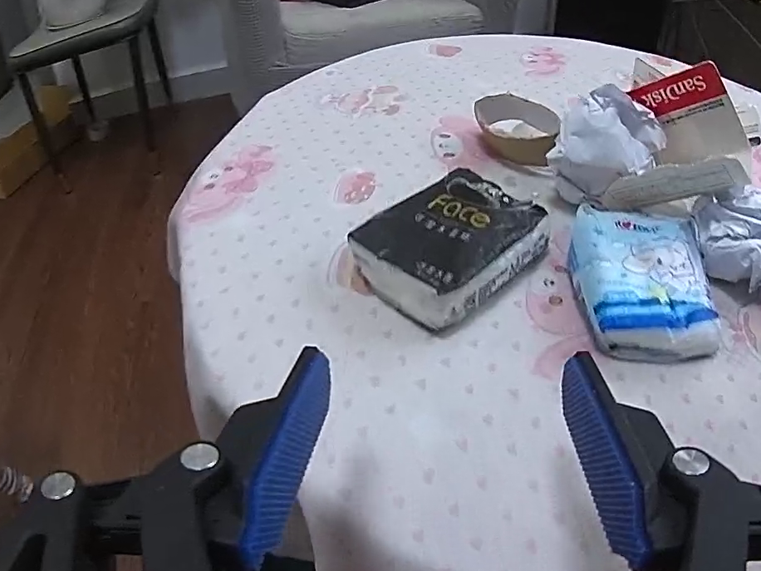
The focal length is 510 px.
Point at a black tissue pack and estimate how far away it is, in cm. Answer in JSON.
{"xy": [447, 244], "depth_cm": 19.9}
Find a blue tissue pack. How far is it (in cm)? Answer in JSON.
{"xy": [646, 282], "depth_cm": 18.7}
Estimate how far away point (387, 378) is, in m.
0.174
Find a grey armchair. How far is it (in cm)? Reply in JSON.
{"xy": [380, 31], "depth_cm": 104.7}
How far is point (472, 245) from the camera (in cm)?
19.6
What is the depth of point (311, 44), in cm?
100.0
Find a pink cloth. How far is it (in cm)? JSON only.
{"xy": [447, 477], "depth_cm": 14.5}
